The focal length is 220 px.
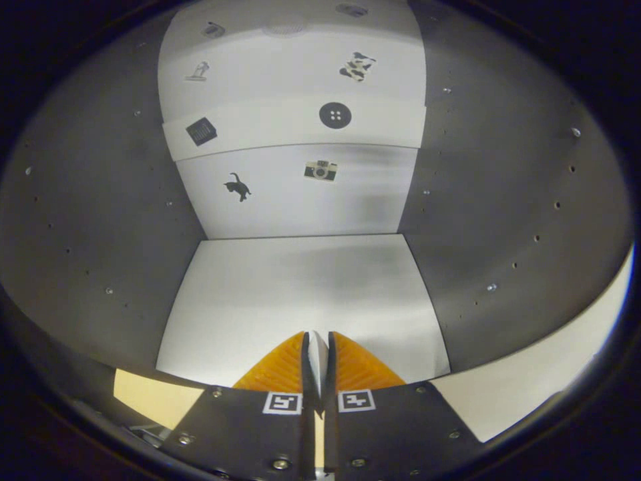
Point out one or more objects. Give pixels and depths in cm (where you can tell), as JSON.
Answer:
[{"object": "white back panel", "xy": [294, 160], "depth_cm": 26.9}, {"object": "black cat", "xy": [238, 186], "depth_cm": 29.0}, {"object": "round black button", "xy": [335, 115], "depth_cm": 22.6}, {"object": "pale flat floor panel", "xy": [300, 287], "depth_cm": 26.2}, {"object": "open grey-walled cabinet", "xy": [87, 220]}]

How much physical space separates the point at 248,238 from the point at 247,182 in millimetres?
120

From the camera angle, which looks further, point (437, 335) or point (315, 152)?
point (315, 152)

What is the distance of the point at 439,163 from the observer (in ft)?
0.70

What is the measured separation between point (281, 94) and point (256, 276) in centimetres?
26.7

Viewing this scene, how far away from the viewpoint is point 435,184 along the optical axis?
230 millimetres

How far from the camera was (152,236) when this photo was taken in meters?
0.21

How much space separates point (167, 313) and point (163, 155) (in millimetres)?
240

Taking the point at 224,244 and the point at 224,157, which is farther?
the point at 224,244

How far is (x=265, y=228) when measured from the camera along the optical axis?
350mm

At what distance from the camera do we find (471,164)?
15.5cm

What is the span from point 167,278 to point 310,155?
26.4 cm

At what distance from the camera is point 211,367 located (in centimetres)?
17.6

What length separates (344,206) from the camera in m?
0.33

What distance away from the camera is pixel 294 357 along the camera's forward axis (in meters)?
0.10

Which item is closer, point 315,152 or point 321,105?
point 321,105

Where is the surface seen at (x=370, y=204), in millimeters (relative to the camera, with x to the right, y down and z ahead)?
(77, -63, 327)

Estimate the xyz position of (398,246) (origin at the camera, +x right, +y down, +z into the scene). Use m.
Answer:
(0.120, 0.009, 0.320)
